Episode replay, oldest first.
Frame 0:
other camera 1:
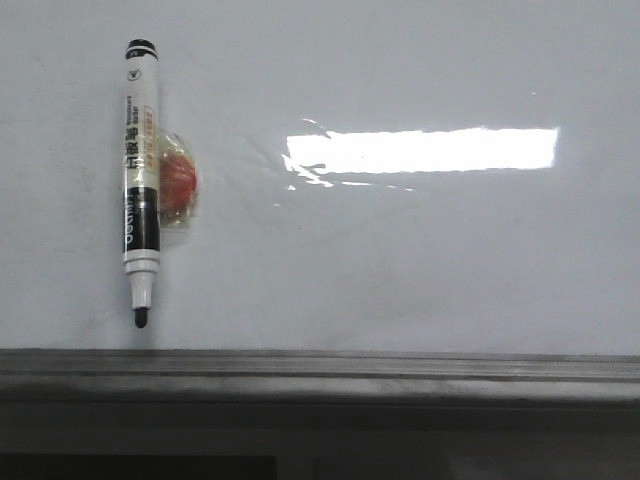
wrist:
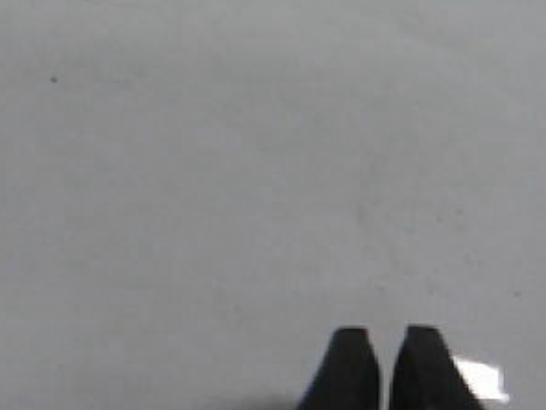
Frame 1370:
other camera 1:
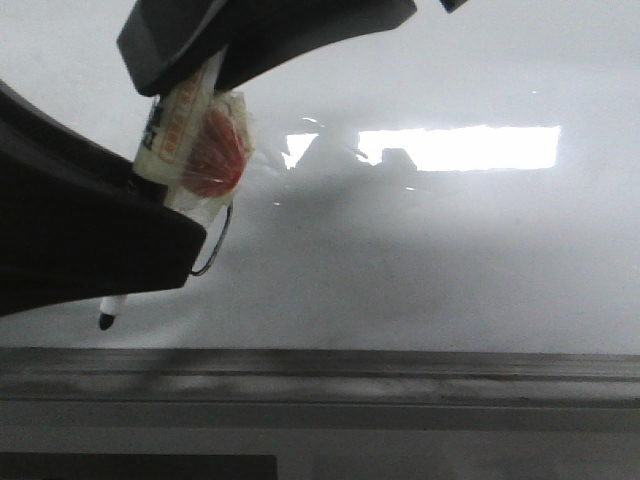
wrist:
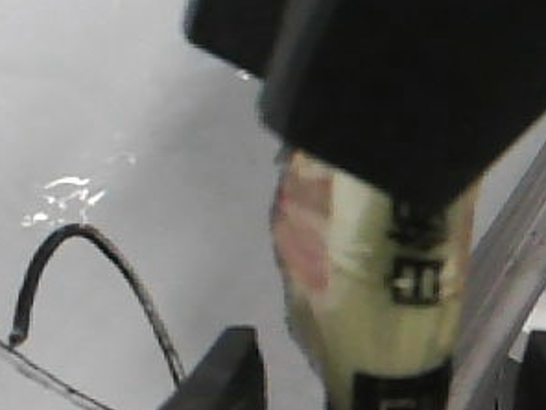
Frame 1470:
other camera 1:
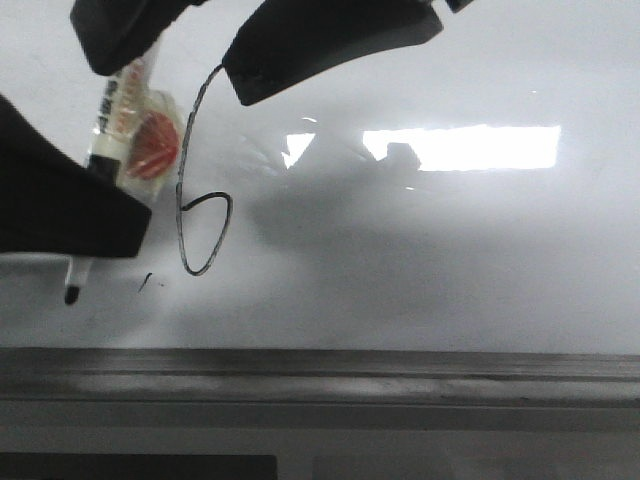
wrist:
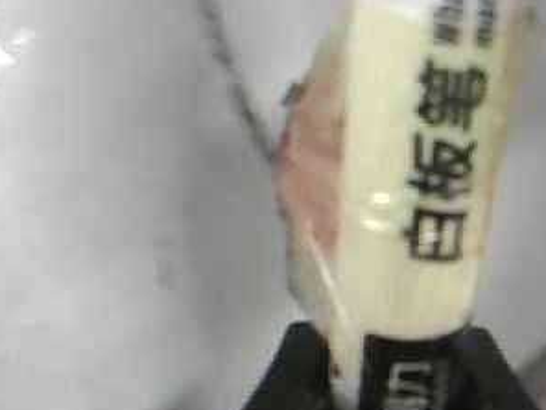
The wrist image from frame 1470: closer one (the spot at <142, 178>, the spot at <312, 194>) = spot at <312, 194>
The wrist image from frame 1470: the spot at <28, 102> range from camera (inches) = 5.2
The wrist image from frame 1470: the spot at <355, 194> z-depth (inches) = 4.1
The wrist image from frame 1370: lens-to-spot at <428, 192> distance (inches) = 3.0
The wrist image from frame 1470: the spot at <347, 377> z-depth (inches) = 4.2
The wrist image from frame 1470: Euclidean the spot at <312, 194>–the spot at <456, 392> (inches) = 1.4
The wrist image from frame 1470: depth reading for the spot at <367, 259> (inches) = 4.1
